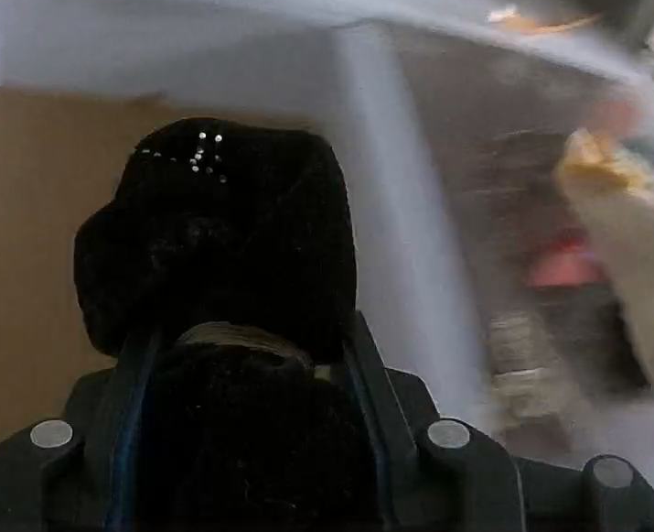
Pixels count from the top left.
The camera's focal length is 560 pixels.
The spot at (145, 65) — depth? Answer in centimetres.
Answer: 42.9
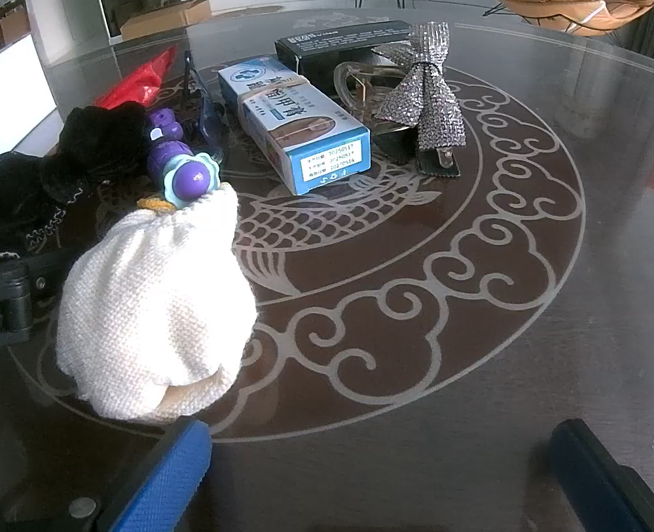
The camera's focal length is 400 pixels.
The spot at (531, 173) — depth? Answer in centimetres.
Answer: 20.4
